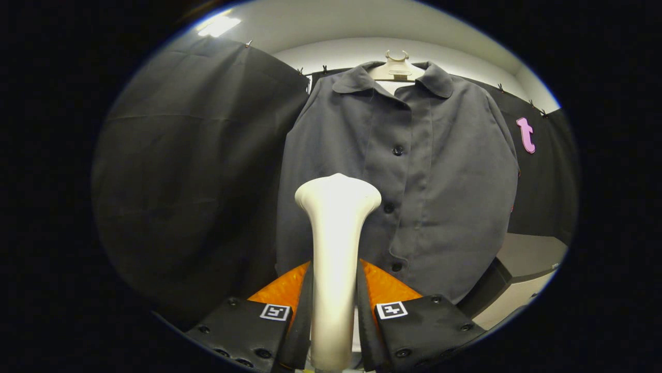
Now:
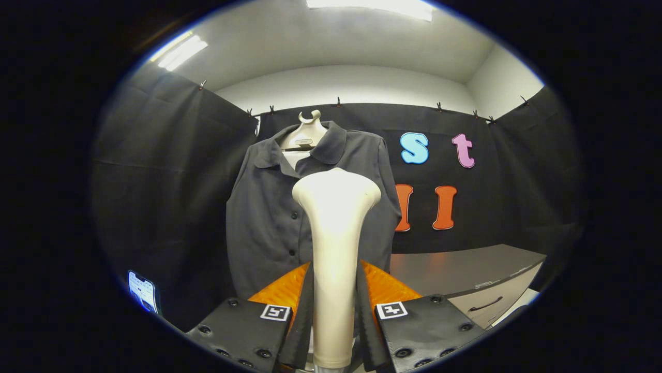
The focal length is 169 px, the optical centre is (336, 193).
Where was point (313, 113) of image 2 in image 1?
[401, 51]
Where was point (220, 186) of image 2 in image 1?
[268, 140]
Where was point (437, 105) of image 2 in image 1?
[499, 86]
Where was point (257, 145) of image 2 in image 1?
[332, 76]
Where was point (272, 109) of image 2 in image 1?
[325, 68]
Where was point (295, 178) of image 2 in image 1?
[398, 103]
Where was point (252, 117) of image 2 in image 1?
[303, 76]
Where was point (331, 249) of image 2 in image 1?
moved
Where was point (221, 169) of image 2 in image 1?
[270, 121]
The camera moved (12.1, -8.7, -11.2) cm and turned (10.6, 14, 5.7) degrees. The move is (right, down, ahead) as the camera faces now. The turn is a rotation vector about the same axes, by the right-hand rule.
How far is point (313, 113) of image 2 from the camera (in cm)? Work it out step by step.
Match in image 1: (401, 51)
Lens distortion: too large to triangulate
Estimated depth ≈ 45.4 cm
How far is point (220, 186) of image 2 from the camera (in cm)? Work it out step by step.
Match in image 1: (268, 140)
Lens distortion: too large to triangulate
Estimated depth ≈ 83.8 cm
